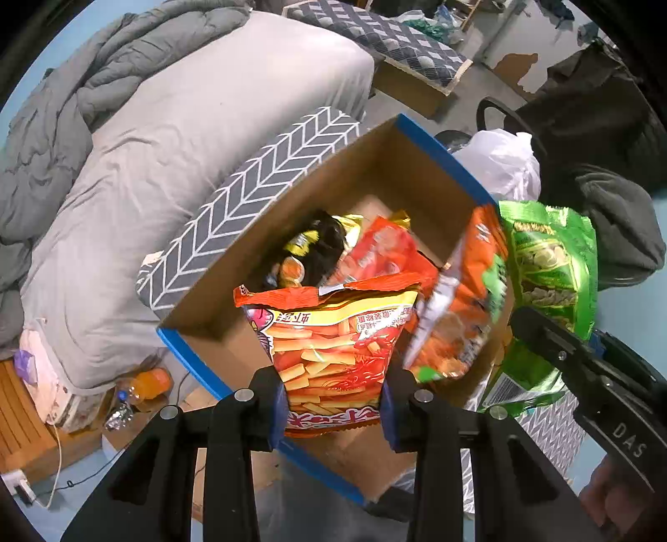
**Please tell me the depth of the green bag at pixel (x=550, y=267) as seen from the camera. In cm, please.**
The green bag at pixel (x=550, y=267) is at a depth of 9.3cm.

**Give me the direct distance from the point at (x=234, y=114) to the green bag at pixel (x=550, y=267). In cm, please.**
In the real scene, the point at (x=234, y=114) and the green bag at pixel (x=550, y=267) are separated by 78.2cm, point to point.

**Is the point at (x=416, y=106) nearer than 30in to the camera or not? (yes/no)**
No.

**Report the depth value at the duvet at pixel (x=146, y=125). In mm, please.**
Looking through the camera, the duvet at pixel (x=146, y=125) is about 542mm away.

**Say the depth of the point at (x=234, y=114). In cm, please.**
The depth of the point at (x=234, y=114) is 58.3cm.

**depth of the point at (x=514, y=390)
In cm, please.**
Relative to the camera, the point at (x=514, y=390) sits at a depth of 11.0cm.

